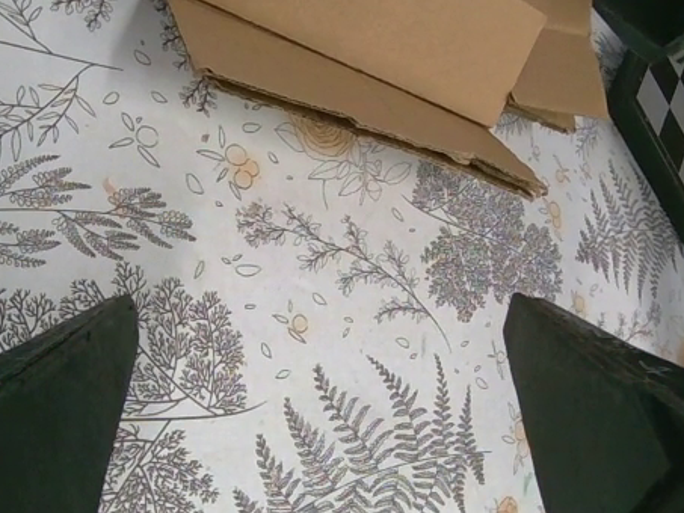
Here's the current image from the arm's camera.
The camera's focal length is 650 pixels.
<question>Less than 6 in from the camera: is that where the spot at (55, 489) is?
[A] Yes [B] No</question>
<answer>[A]</answer>
<question>farther from camera: the spot at (47, 483) than the spot at (204, 361)?
[A] Yes [B] No</question>
<answer>[B]</answer>
<question>What is the distance between the spot at (252, 2) and the spot at (292, 213), measured point to point?
[A] 1.7 in [B] 3.3 in</question>
<answer>[B]</answer>
<question>What's the distance from my viewpoint to the spot at (449, 33)?
[A] 10.9 in [B] 16.3 in</question>
<answer>[A]</answer>
